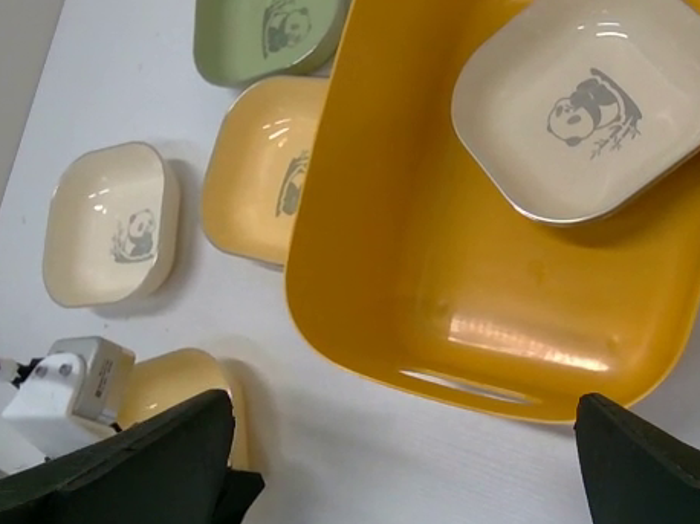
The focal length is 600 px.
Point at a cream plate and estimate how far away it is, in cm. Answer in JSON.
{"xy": [606, 81], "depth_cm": 37.5}
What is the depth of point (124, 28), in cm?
60.4
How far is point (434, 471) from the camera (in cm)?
39.1
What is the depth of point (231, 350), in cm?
47.5
